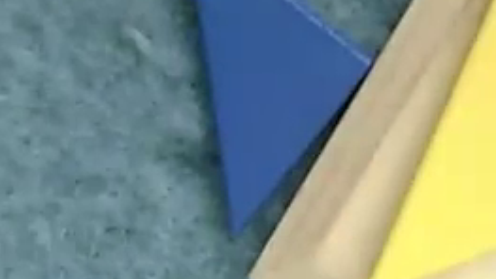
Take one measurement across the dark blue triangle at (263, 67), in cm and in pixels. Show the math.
Real span ≈ 3.2 cm
Endpoints: (205, 77), (362, 51)
Span in pixels = sqrt((362 - 205)^2 + (77 - 51)^2) = 159 px
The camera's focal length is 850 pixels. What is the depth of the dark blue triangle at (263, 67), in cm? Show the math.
Distance = focal length * real span / span in pixels = 850 * 3.2 / 159 = 17.1 cm
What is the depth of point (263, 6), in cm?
16.8
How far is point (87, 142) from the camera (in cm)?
18.3
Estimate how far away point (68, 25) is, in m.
0.179
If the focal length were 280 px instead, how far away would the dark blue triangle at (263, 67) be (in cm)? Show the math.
Distance = focal length * real span / span in pixels = 280 * 3.2 / 159 = 5.6 cm
